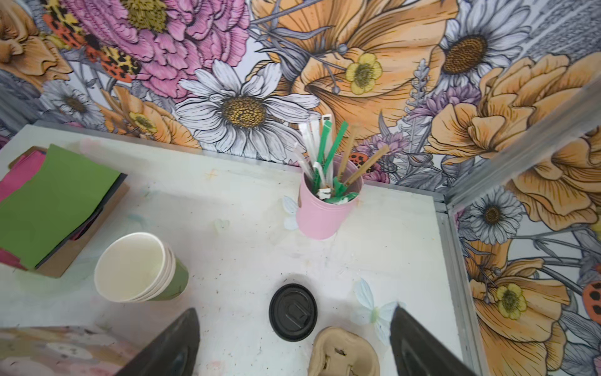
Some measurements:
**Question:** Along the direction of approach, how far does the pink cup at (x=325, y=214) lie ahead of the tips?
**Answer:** 26.2 cm.

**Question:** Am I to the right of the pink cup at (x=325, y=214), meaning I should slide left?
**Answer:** No.

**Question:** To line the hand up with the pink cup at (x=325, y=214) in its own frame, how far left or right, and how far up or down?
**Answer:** Right: 5.9 cm; down: 10.6 cm.

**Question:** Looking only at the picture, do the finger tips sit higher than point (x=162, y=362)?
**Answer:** Yes.

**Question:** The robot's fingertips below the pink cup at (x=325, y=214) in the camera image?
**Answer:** Yes.

